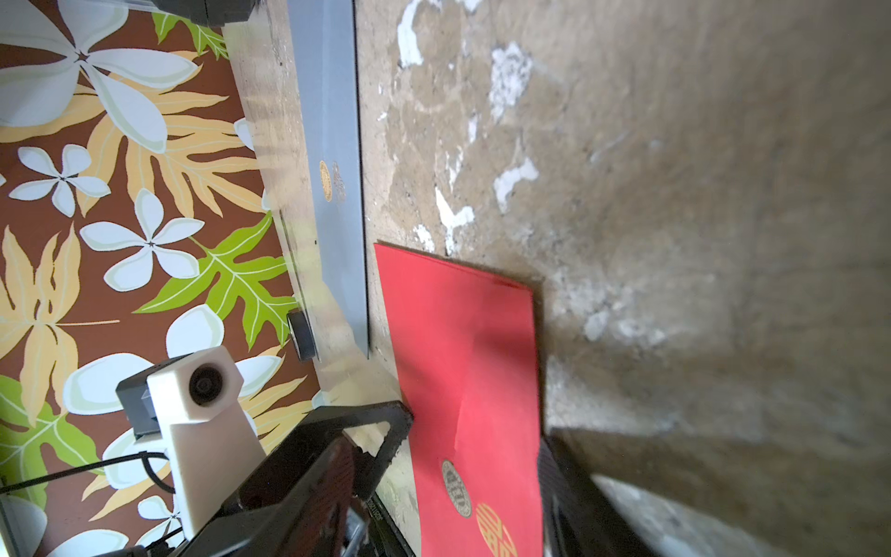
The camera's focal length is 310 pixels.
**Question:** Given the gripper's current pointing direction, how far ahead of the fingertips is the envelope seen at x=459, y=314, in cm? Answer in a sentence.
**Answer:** Looking down the gripper's axis, the fingertips are behind the envelope seen at x=459, y=314 by 3.5 centimetres.

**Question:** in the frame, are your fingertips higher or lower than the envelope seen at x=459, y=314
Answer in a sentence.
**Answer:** The fingertips are lower in the frame.

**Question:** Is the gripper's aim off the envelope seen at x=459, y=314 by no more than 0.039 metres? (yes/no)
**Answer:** Yes.

